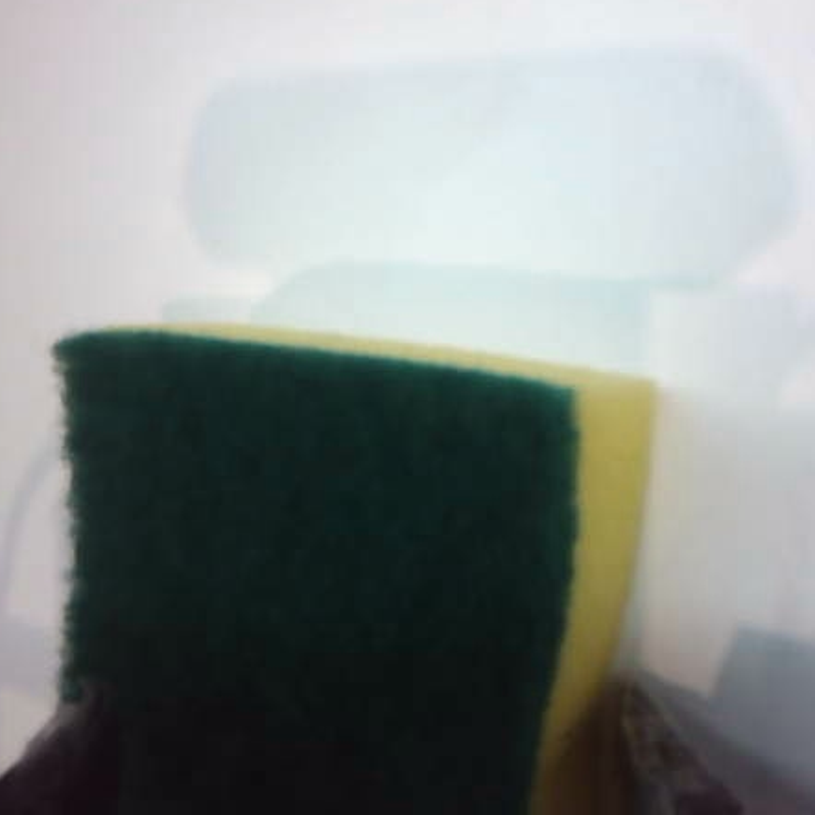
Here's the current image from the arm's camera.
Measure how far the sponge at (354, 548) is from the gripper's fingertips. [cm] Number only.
1.7
